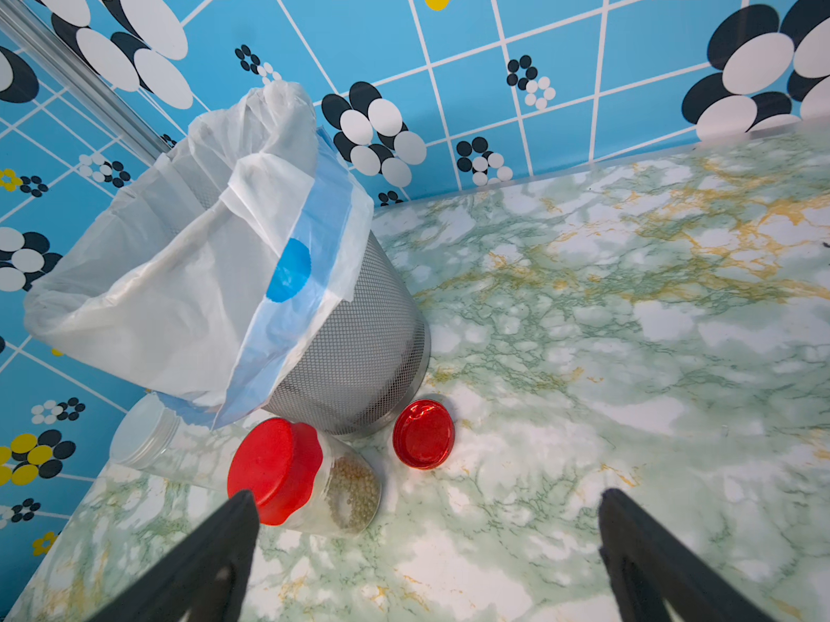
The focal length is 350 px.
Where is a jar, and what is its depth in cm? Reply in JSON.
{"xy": [313, 485], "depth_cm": 27.0}
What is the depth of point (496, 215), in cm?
50.1
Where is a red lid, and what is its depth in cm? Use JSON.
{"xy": [278, 456], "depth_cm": 26.5}
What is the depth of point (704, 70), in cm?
38.7
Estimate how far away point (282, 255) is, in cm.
18.0
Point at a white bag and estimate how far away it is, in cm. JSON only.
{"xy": [165, 303], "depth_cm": 19.7}
